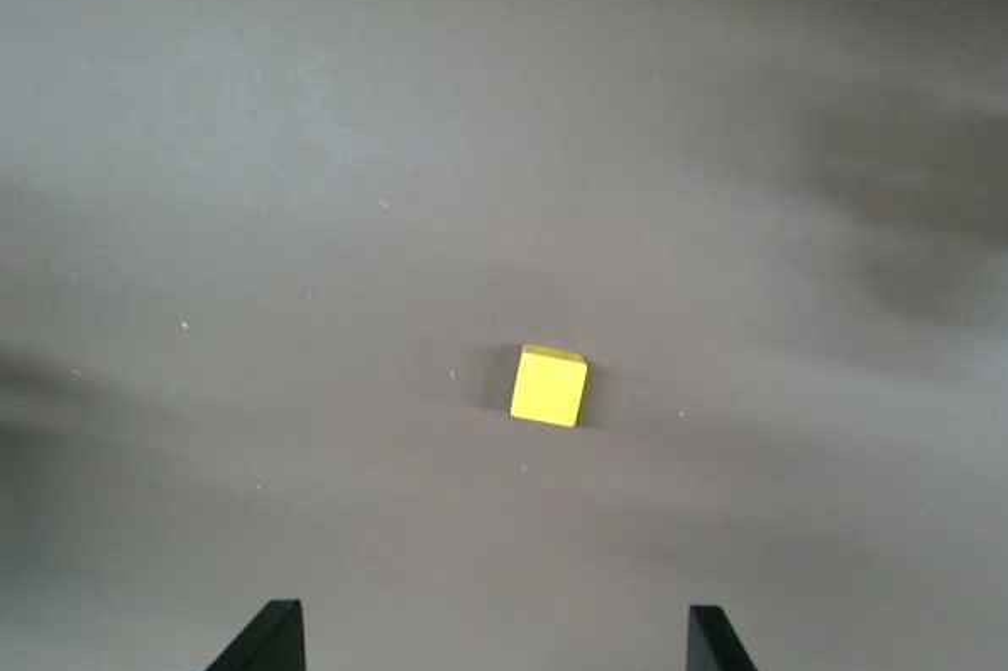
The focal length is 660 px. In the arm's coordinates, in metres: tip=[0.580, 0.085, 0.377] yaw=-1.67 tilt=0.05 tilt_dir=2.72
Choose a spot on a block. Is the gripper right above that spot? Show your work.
Block: at (548, 384)
Where the gripper would land: (532, 392)
Offset right in the picture: about 0.013 m
Offset up in the picture: about 0.005 m
Picture right, in the arm's axes = (cos(yaw), sin(yaw)) = (cos(-1.67), sin(-1.67)) = (-0.099, -0.995)
Picture up, in the arm's axes = (-sin(yaw), cos(yaw)) = (0.995, -0.099)
Move = offset right * picture right + offset up * picture up = 0.013 * (-0.099, -0.995) + 0.005 * (0.995, -0.099) = (0.004, -0.013) m
Goal = tip + move = (0.580, 0.085) + (0.004, -0.013) = (0.584, 0.072) m
Distance to move = sqrt(0.004^2 + (-0.013)^2) = 0.014 m
Lined up (within 0.02 m)? 0.014 < 0.02, so yes
